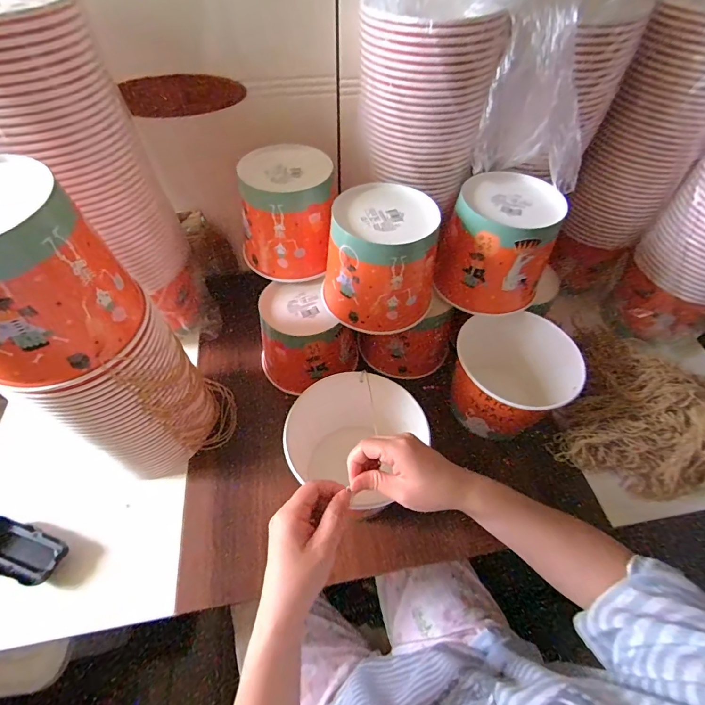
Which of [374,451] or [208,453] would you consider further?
[208,453]

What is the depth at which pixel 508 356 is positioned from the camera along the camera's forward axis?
0.62 meters

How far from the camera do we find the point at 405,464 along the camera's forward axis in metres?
0.33

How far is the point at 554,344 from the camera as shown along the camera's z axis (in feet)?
1.79

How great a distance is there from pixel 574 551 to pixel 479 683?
0.14 m

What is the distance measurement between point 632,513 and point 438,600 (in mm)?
463

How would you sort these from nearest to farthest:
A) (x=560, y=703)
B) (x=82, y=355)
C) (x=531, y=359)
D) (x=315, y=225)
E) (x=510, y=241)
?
1. (x=560, y=703)
2. (x=82, y=355)
3. (x=510, y=241)
4. (x=315, y=225)
5. (x=531, y=359)

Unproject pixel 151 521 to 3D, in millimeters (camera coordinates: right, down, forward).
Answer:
(-271, 228, 500)

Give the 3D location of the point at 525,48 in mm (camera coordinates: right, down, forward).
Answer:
(185, -325, 397)

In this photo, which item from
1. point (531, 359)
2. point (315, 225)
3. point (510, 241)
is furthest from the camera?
point (531, 359)

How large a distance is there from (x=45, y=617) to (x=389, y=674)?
0.41 m

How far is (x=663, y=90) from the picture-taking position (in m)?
0.49

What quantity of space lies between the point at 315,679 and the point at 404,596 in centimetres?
16.3

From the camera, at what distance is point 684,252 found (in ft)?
1.86

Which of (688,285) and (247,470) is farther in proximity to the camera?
(688,285)

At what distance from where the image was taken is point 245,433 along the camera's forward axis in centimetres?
56.9

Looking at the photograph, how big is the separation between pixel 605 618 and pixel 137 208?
2.153 feet

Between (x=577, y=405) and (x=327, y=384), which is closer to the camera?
(x=327, y=384)

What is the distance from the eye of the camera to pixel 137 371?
38.2 centimetres

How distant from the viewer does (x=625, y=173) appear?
585mm

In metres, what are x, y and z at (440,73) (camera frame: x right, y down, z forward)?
(0.096, -0.304, 0.405)

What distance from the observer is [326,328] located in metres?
0.52

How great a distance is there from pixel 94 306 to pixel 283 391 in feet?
1.08
